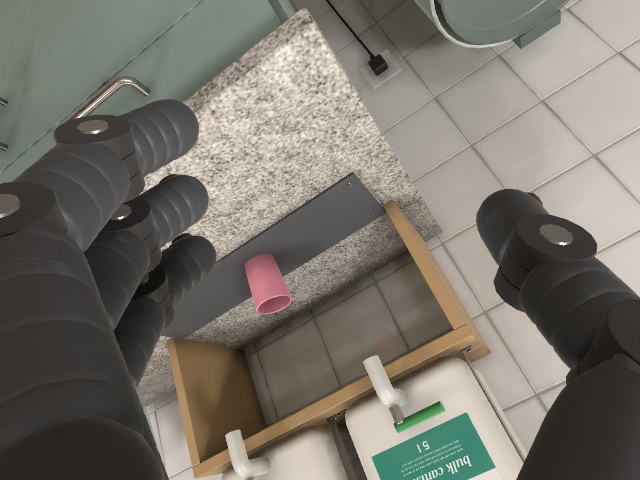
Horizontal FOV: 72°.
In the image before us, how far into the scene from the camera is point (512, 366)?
73.1 cm

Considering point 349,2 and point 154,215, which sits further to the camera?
point 349,2

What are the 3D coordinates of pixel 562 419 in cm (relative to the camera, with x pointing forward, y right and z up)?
(7.3, 4.1, -3.0)

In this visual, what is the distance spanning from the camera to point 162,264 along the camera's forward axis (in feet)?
0.436

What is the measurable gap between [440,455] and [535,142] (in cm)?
60.1

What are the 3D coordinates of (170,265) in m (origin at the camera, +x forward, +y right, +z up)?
(0.133, -0.045, -0.008)

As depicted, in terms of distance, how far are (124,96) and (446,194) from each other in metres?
0.611

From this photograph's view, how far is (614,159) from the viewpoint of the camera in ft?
2.505

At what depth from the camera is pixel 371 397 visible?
2.001ft

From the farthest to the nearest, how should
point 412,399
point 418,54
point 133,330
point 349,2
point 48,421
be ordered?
point 349,2
point 418,54
point 412,399
point 133,330
point 48,421

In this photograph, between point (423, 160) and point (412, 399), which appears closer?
point (412, 399)

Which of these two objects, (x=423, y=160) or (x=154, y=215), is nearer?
(x=154, y=215)

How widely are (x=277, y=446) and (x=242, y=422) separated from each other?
0.676 ft

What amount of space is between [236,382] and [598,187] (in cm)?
76.6

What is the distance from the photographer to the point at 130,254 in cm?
10.4

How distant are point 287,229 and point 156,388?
579mm

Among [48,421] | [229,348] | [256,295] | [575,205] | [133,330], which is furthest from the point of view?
[229,348]

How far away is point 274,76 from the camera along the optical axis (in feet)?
1.380

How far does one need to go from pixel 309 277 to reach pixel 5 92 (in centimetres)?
57.7

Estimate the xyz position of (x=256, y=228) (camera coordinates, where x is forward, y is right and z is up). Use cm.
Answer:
(61.5, -8.9, 1.6)

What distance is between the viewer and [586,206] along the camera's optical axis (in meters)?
0.759

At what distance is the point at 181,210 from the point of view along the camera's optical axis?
12.3 cm

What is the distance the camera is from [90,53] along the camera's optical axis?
1.990ft
